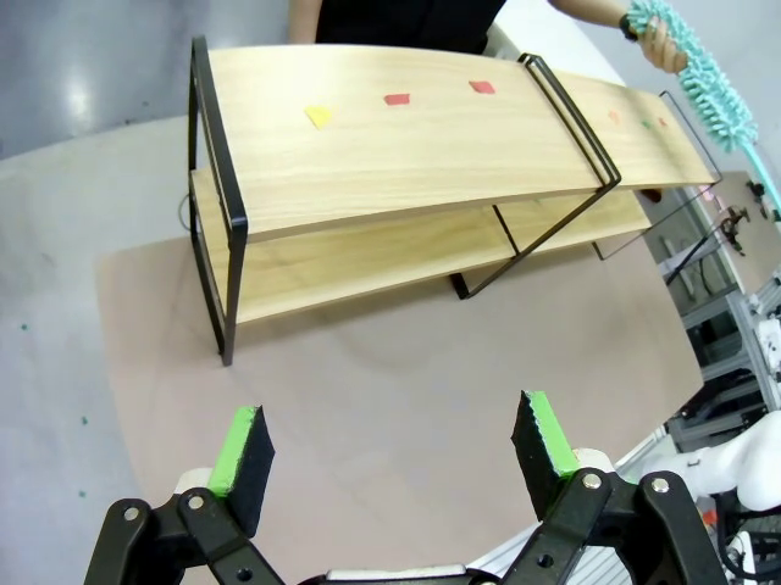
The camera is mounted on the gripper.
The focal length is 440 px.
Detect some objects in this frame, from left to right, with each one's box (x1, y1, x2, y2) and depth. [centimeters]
- yellow paper piece: [305, 106, 332, 129]; 34.4 cm
- red paper piece: [384, 94, 410, 106]; 38.1 cm

